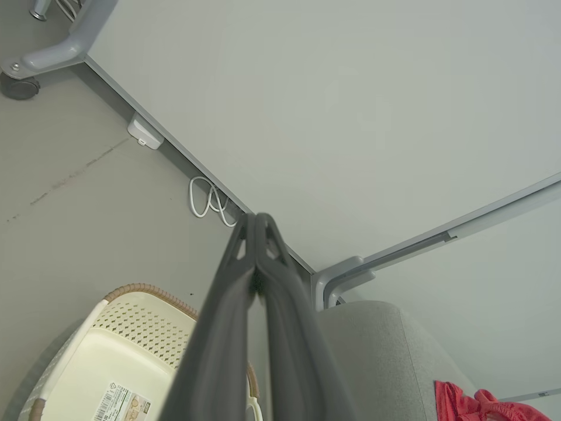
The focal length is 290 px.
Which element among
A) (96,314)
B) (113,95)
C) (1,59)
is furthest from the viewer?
(113,95)

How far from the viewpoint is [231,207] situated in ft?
3.01

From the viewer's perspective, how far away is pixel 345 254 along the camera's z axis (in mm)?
931

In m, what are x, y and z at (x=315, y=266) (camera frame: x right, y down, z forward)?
(0.117, 0.190, 0.981)

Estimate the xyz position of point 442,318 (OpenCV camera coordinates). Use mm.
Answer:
(582, 389, 1060)

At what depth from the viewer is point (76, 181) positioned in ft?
1.79

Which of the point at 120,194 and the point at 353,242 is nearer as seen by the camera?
the point at 120,194

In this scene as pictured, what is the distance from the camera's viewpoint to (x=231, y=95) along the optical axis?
2.149ft

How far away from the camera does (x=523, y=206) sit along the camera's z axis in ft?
2.50

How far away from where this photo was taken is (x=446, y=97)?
0.62 metres

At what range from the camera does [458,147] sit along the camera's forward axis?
68.4cm

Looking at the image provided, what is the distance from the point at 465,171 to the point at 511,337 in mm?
762

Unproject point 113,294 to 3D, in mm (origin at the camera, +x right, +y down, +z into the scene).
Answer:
(-213, 107, 352)

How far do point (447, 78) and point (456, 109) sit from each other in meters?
0.07

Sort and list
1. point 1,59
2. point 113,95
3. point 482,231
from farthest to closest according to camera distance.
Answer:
point 482,231 → point 113,95 → point 1,59

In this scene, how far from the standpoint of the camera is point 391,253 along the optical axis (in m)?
0.91

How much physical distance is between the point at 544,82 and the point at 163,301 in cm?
83.3

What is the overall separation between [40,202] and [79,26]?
39.9cm

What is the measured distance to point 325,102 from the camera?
0.65m

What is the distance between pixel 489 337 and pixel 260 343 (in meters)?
0.90

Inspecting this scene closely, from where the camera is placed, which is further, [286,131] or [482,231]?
[482,231]

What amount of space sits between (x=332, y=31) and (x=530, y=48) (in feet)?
1.26

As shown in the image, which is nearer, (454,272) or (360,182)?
(360,182)
